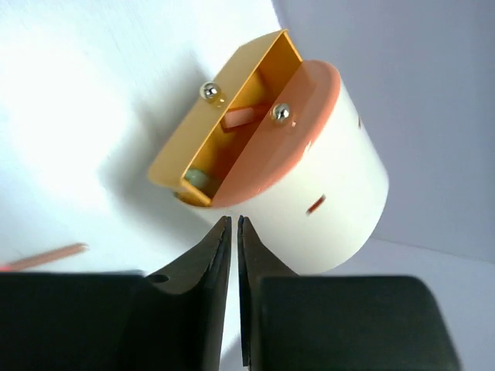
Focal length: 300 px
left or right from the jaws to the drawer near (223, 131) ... left
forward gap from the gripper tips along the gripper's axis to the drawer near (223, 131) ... 8.7 inches
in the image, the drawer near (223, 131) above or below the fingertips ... above
